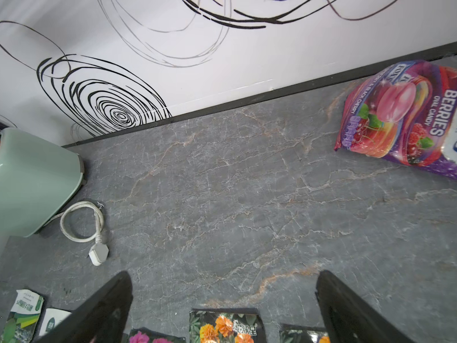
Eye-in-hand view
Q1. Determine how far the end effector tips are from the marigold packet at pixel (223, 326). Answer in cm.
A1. 21.9

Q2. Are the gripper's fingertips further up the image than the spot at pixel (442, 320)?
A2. yes

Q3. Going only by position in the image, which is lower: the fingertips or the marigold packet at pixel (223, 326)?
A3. the marigold packet at pixel (223, 326)

